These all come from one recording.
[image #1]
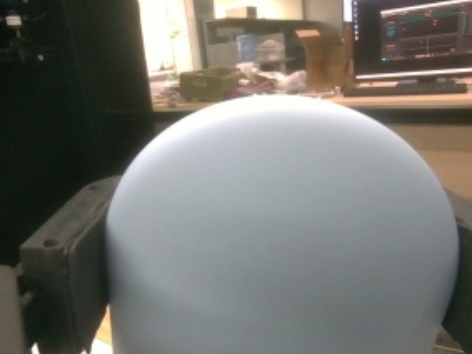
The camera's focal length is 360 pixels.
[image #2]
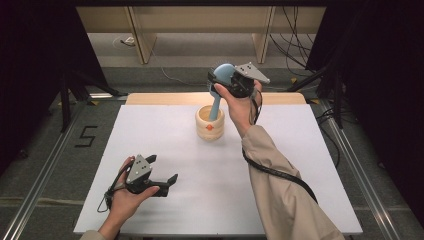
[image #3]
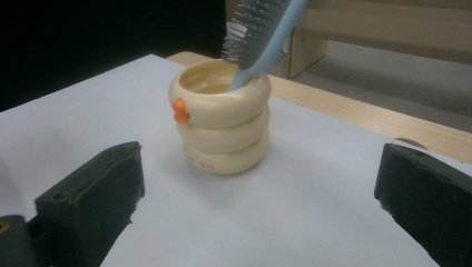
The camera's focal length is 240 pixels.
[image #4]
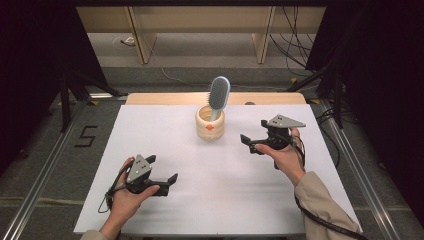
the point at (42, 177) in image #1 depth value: 125 centimetres.
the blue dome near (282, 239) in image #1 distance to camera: 7 centimetres.
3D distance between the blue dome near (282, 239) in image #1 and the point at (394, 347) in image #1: 3 centimetres.
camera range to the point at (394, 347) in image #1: 7 centimetres.
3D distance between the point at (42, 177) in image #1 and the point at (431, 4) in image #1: 165 centimetres.
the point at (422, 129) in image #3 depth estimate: 34 centimetres.
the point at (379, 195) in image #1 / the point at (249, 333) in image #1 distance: 4 centimetres.
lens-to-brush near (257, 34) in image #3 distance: 20 centimetres.
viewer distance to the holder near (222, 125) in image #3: 22 centimetres.
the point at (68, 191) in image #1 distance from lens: 132 centimetres.
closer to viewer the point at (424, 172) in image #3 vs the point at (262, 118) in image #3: The point at (424, 172) in image #3.
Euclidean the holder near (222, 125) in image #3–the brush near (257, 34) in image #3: 8 centimetres.
